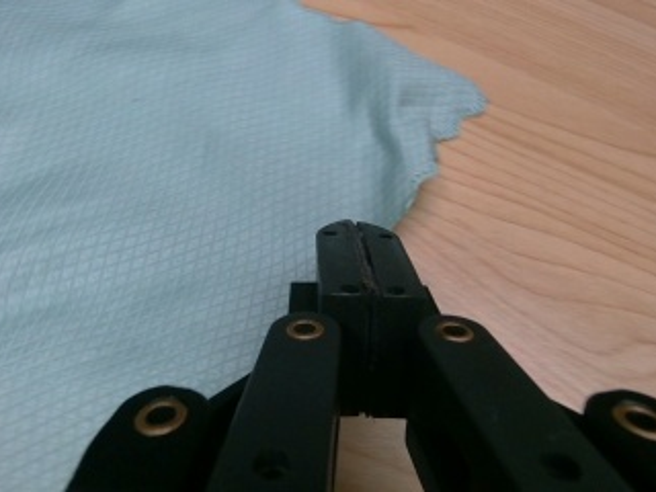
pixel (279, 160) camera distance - 13 cm
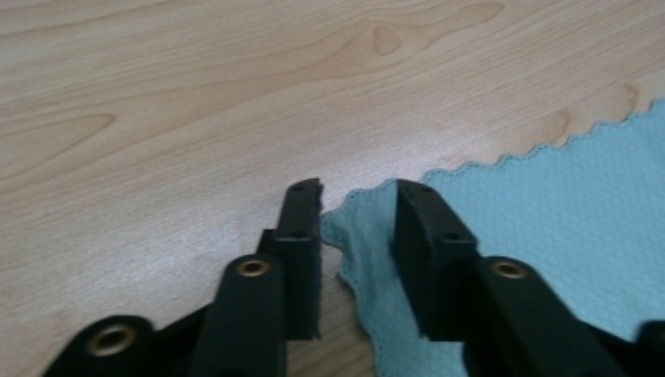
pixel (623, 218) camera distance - 12 cm
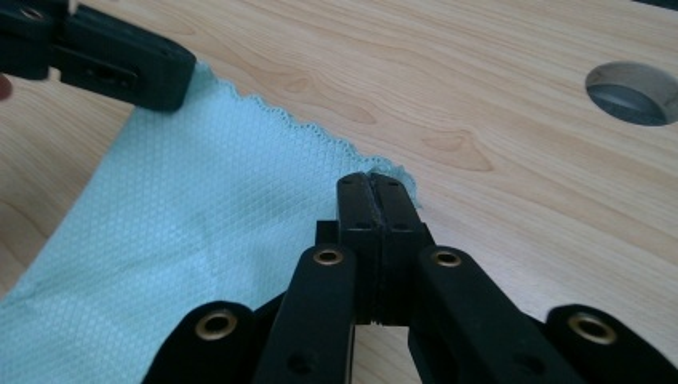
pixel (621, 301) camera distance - 14 cm
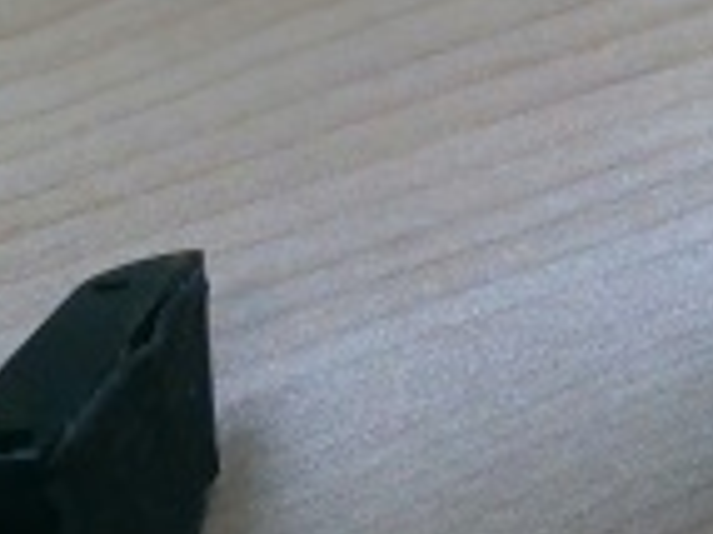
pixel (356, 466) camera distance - 11 cm
